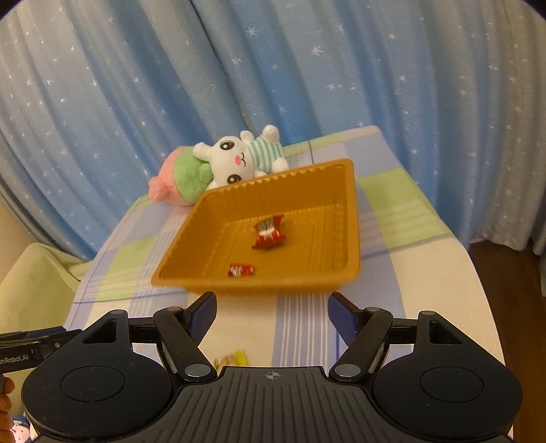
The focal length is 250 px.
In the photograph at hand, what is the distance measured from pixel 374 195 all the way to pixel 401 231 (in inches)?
3.64

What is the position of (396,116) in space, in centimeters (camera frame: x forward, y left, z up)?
(64.3, -37.2, 36.1)

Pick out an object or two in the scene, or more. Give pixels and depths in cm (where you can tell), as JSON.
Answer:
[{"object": "plush rabbit", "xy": [235, 160], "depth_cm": 49.8}, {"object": "amber tray", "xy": [345, 191]}, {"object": "smaller red packet", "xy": [241, 270], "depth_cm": 35.4}, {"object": "checked tablecloth", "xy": [392, 307]}, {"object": "larger red packet", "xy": [269, 235], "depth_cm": 36.3}]

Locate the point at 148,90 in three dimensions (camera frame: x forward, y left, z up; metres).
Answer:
(0.614, 0.371, 0.438)

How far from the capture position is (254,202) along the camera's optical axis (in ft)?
1.434

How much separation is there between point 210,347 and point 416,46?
827mm

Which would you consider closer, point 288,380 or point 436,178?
point 288,380

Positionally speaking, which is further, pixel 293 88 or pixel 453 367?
pixel 293 88

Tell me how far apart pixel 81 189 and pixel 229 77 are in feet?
2.561

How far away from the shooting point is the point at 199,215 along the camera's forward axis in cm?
42.9

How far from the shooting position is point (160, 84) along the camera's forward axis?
2.079ft

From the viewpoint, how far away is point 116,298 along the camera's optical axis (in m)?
0.451

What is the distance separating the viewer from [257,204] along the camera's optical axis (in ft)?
1.436

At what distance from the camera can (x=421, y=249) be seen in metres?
0.280

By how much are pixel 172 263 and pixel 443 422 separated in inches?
14.69

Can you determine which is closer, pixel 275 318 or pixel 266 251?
pixel 275 318

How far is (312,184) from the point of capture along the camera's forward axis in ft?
1.276

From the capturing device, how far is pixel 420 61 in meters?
0.496
